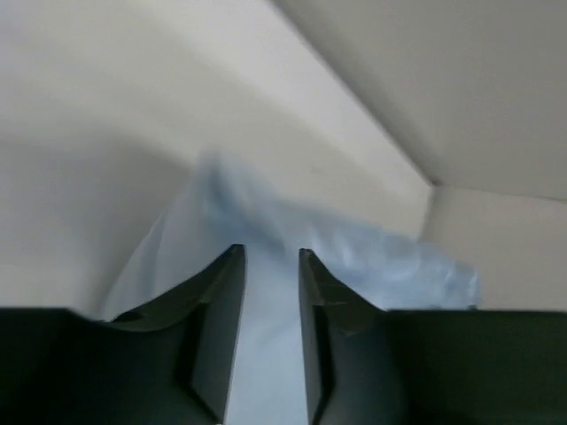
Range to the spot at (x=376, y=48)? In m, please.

About 0.470 metres from the camera.

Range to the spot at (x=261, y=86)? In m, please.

About 0.409 metres from the camera.

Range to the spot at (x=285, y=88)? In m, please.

About 0.438 metres from the camera.

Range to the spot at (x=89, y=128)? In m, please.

About 0.285 metres from the camera.

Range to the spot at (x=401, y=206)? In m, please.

About 0.769 metres from the camera.

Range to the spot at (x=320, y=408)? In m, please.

About 0.076 metres from the camera.

